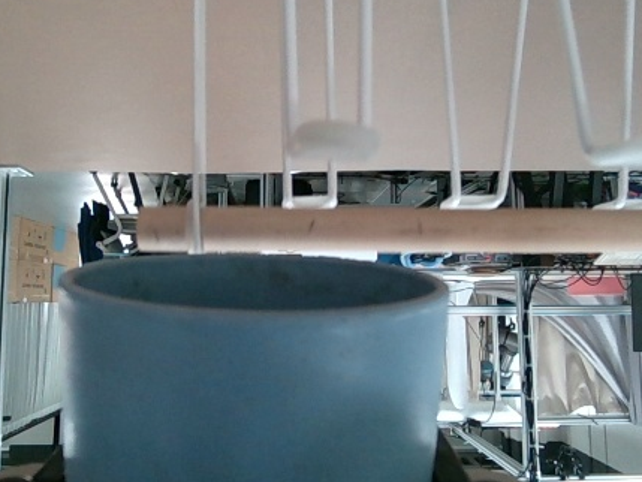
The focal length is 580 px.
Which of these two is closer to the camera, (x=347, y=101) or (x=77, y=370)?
(x=77, y=370)

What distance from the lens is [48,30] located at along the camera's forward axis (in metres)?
0.402

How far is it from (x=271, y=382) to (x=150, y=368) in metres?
0.019

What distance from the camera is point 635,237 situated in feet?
0.583

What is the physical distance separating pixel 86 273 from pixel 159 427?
0.050 metres

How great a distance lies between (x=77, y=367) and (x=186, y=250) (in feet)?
0.228

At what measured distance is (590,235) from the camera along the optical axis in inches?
6.95

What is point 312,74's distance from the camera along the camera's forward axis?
493 millimetres

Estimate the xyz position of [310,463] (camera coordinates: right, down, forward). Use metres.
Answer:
(-0.002, 0.036, 0.095)

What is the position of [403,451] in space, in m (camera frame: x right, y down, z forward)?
(0.015, 0.038, 0.106)

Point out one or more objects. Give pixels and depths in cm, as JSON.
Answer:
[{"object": "light wooden rod", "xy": [458, 228], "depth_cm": 17.2}]

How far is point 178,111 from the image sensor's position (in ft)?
1.907

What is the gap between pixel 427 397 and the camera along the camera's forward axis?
0.111 m

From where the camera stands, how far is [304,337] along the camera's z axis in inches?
3.58

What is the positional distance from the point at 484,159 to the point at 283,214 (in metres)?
0.687

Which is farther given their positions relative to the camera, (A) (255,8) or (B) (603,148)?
(A) (255,8)

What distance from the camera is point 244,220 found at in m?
0.167

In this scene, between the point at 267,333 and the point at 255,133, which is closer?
the point at 267,333
